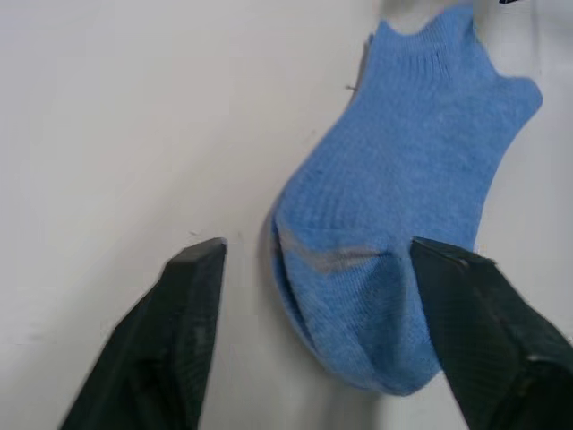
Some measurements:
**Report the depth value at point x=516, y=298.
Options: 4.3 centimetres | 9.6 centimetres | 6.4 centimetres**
6.4 centimetres

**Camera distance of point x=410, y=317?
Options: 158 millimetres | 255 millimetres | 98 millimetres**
98 millimetres

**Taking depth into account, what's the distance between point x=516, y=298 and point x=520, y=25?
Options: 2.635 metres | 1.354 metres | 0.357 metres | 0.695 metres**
0.357 metres

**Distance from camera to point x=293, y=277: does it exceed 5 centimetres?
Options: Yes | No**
Yes

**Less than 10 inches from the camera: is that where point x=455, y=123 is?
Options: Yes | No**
Yes

